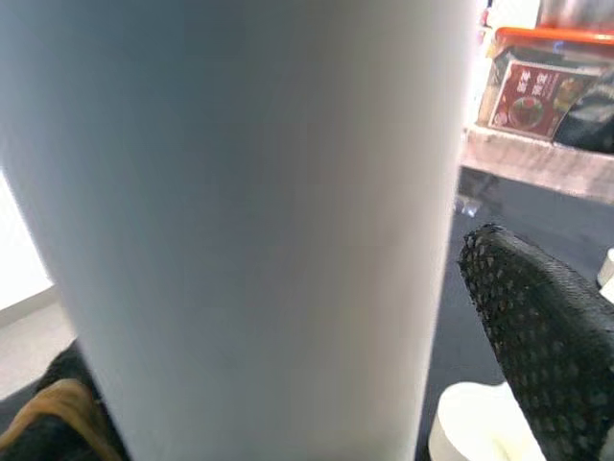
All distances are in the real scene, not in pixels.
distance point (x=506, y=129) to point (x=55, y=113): 117.2 cm
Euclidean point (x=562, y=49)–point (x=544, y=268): 110.5 cm
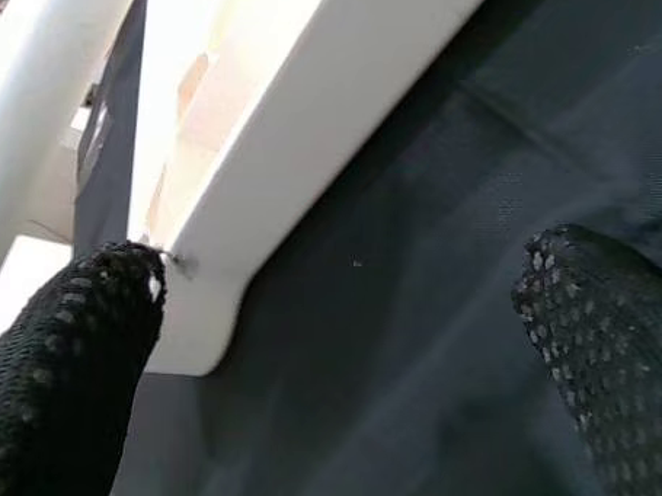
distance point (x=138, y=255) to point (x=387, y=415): 8.3 cm
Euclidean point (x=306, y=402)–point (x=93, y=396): 11.6 cm
